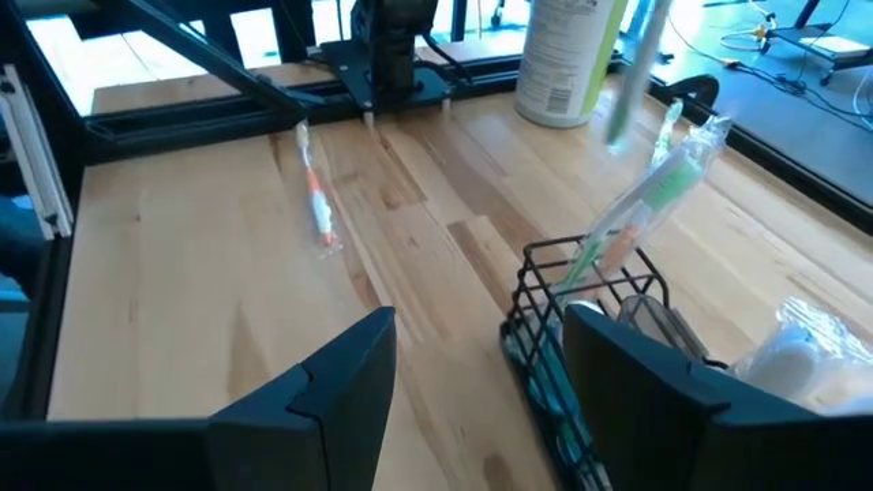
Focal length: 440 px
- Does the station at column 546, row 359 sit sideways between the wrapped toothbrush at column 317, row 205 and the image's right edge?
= yes
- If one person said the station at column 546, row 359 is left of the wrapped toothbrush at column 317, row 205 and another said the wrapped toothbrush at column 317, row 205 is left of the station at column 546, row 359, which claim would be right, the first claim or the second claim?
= the second claim
